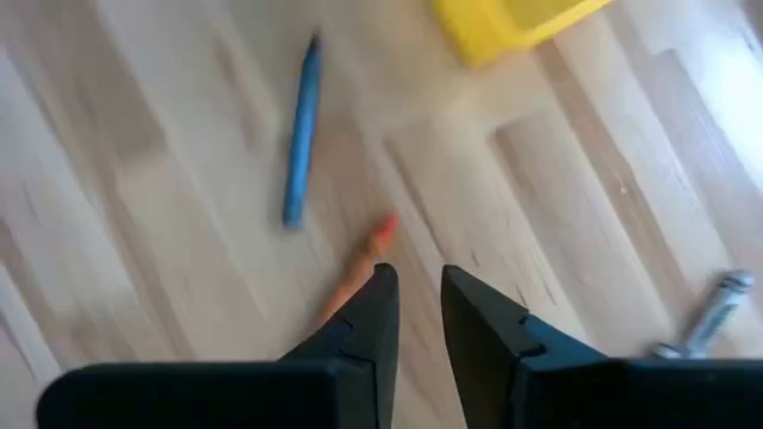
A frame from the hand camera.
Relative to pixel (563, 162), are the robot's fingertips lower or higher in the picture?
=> In the picture, the robot's fingertips appear lower than pixel (563, 162).
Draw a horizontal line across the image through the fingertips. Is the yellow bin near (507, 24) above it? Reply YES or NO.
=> YES.
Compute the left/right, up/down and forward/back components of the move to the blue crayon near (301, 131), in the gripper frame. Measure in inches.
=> Shift 2.0in left, 1.1in up and 3.4in forward.
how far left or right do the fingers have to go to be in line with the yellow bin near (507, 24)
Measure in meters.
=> Just about 0.031m right.
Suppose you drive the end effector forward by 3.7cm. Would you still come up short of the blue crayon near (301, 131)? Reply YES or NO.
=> YES.
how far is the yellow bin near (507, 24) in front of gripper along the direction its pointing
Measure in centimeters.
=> 5.4cm along the approach axis.
